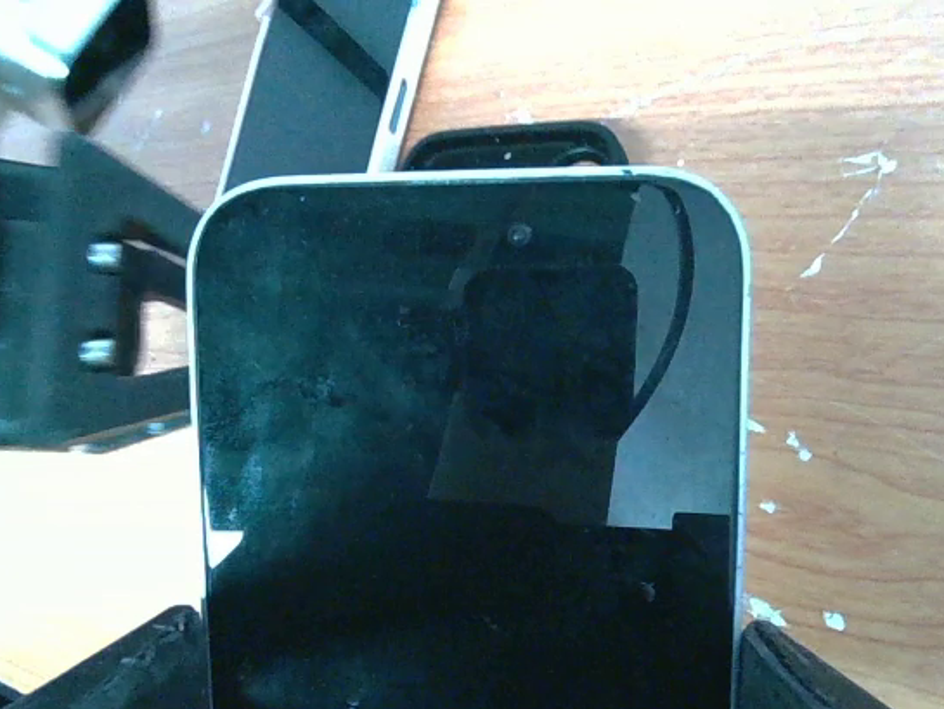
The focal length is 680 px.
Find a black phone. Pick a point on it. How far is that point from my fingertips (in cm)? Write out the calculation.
Where the fingertips would meet: at (472, 643), depth: about 9.6 cm
Black phone: at (472, 389), depth: about 8.6 cm
Forward = object depth - fingertip depth = 8.6 - 9.6 = -1.0 cm
Right of the fingertips: about 0.0 cm
Down from the fingertips: about -3.6 cm
Total distance = sqrt(forward^2 + right^2 + down^2) = sqrt((-1.0)^2 + 0.0^2 + (-3.6)^2) = 3.7 cm
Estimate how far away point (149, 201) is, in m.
0.157
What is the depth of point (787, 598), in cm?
16.4
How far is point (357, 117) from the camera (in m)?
0.234
